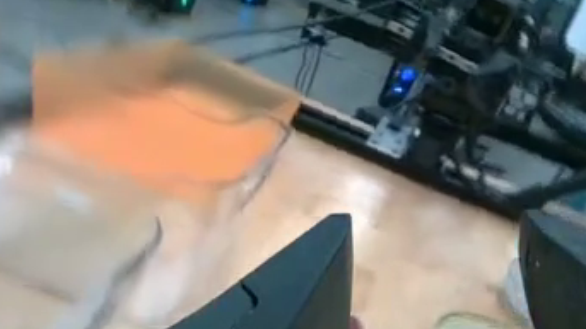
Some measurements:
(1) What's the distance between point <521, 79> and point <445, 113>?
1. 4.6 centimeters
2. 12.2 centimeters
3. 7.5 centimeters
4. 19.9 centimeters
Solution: 4. 19.9 centimeters
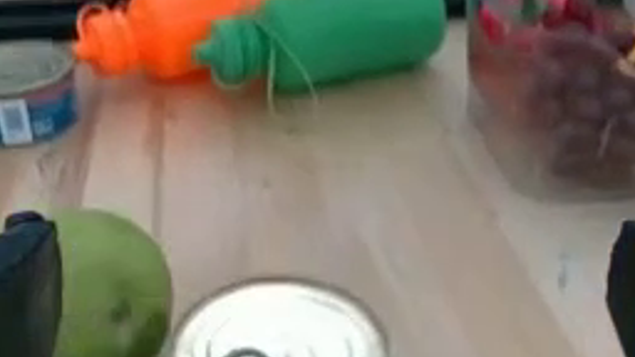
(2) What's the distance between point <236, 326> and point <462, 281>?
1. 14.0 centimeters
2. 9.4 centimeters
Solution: 1. 14.0 centimeters
